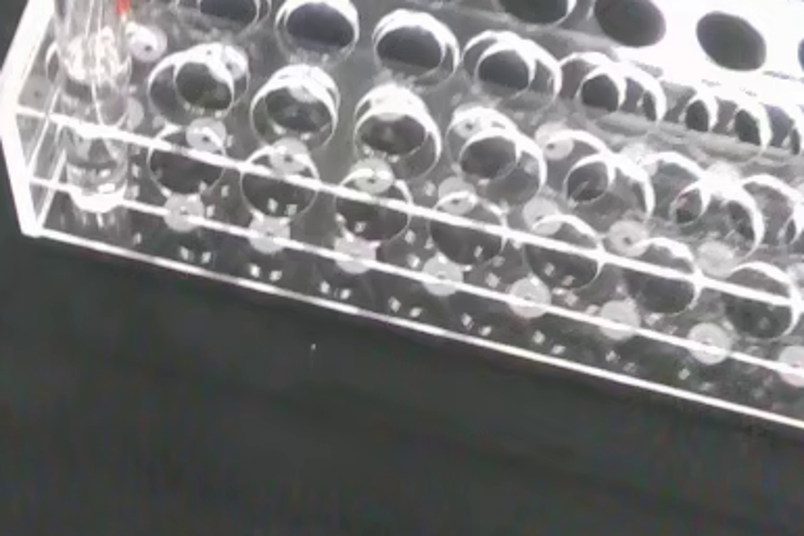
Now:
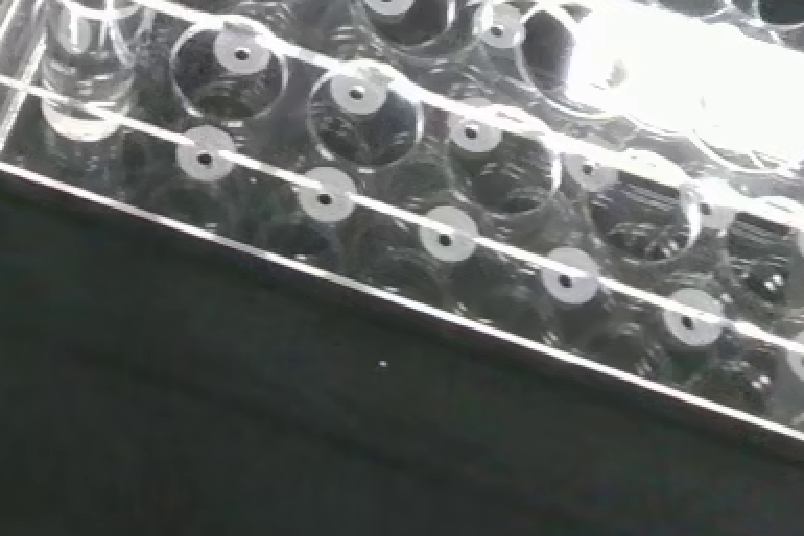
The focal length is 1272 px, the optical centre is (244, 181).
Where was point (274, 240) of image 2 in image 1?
[235, 270]
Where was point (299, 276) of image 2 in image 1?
[254, 293]
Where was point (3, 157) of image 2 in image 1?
[45, 226]
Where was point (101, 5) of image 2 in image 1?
[98, 130]
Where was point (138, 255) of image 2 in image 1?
[142, 288]
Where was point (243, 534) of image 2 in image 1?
[222, 470]
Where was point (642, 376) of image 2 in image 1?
[497, 345]
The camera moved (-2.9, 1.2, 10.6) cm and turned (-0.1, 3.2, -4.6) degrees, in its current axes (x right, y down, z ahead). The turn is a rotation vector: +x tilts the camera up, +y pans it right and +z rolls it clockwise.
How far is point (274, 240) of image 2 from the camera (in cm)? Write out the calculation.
Same point in image 1: (235, 270)
Lens distortion: small
Corrected for the turn = (235, 270) rotated by (0.1, -3.2, 4.6) degrees = (157, 264)
Disparity in x = 157 - 274 = -117 px
Pixels from centre = 157 - 244 = -87 px
Depth = (focal length * move right - pixels from centre * move ahead) / disparity = (1272 * (-2.9) - (-87) * 10.6) / (-117) = (-3688.8 - (-922.2)) / (-117) = -2766.6 / (-117) = 23.6 cm
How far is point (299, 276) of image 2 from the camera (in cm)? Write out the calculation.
Same point in image 1: (254, 293)
Lens distortion: small
Corrected for the turn = (254, 293) rotated by (0.1, -3.2, 4.6) degrees = (174, 288)
Disparity in x = 174 - 299 = -125 px
Pixels from centre = 174 - 244 = -70 px
Depth = (focal length * move right - pixels from centre * move ahead) / disparity = (1272 * (-2.9) - (-70) * 10.6) / (-125) = (-3688.8 - (-742)) / (-125) = -2946.8 / (-125) = 23.6 cm
